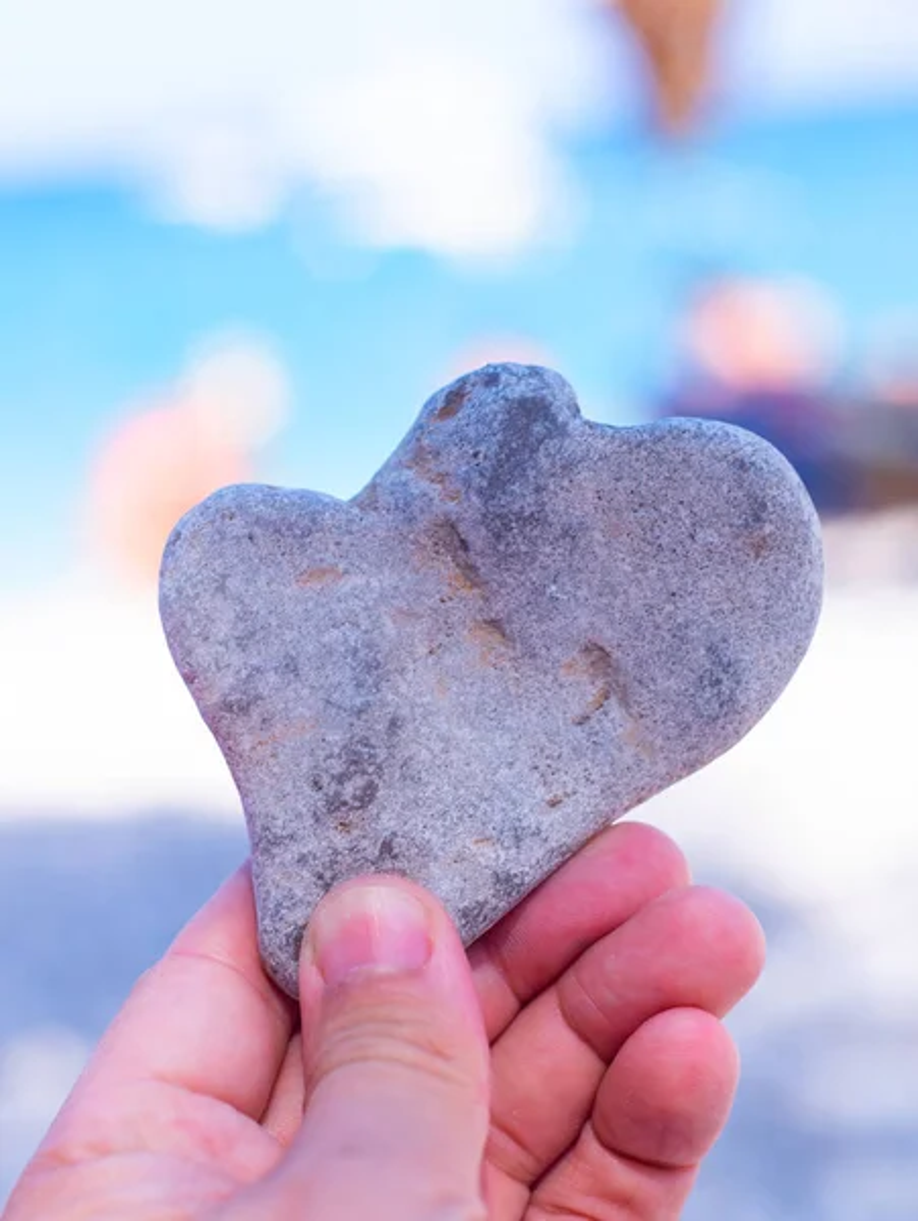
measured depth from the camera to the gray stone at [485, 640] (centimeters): 25.8
